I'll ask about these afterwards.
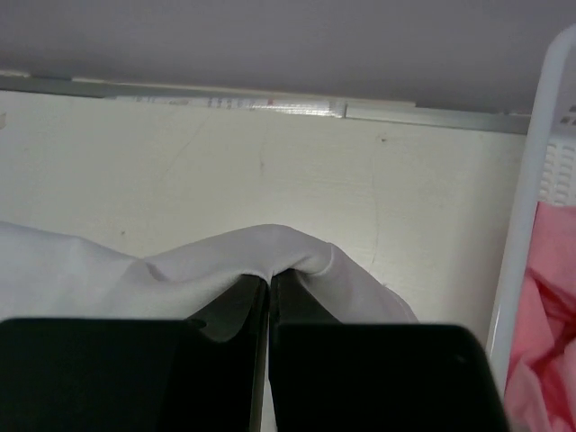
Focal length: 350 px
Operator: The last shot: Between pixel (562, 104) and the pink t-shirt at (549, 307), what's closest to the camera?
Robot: Should be the pink t-shirt at (549, 307).
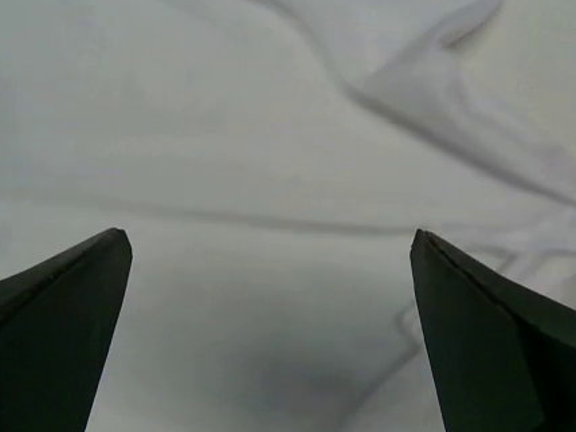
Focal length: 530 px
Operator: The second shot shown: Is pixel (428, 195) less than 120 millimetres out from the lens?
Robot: no
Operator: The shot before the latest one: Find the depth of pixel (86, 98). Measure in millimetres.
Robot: I'd estimate 460 millimetres.
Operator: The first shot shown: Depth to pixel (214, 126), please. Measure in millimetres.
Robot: Somewhere near 412 millimetres.
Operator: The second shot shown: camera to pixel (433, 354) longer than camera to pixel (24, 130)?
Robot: no
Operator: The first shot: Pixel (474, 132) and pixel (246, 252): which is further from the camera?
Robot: Pixel (474, 132) is more distant.
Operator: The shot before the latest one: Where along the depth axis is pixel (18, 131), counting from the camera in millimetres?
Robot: Around 462 millimetres.
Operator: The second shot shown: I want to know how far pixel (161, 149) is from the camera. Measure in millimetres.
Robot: Around 290 millimetres.
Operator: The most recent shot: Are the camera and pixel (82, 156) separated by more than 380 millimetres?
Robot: no
